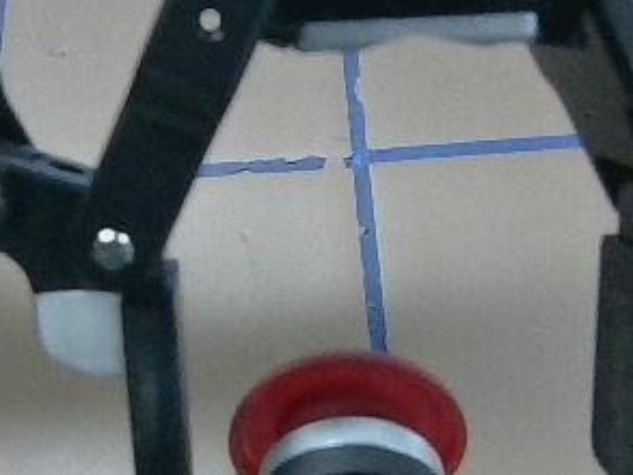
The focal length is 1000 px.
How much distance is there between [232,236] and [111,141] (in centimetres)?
48.3

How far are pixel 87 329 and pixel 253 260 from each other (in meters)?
0.464

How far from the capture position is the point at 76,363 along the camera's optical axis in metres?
0.136

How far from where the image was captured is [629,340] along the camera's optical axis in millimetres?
148

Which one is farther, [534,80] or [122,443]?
[534,80]

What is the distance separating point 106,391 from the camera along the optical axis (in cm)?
55.8

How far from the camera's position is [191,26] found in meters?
0.119

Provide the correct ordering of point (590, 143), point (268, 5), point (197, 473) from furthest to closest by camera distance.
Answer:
point (197, 473) > point (590, 143) > point (268, 5)

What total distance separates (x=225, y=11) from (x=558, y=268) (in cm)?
49.4

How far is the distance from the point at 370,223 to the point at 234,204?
3.34 inches

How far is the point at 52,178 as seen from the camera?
0.428 feet

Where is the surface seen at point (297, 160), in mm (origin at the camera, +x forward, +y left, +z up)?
(634, 12, 48)

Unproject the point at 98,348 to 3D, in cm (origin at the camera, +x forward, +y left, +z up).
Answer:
(13.6, 3.0, -1.5)

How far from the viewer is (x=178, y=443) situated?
5.57 inches

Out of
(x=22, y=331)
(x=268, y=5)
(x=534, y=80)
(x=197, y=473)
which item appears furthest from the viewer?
(x=534, y=80)

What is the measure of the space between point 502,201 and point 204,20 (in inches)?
20.01

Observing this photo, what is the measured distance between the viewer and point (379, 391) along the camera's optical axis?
0.154 m

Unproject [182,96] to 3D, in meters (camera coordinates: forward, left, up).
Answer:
(0.122, 0.016, 0.017)

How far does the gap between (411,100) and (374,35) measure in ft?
1.743

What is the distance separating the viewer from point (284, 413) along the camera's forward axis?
15.3 cm

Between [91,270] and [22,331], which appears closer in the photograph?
[91,270]

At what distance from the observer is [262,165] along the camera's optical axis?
2.081 feet

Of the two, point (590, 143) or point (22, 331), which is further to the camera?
point (22, 331)
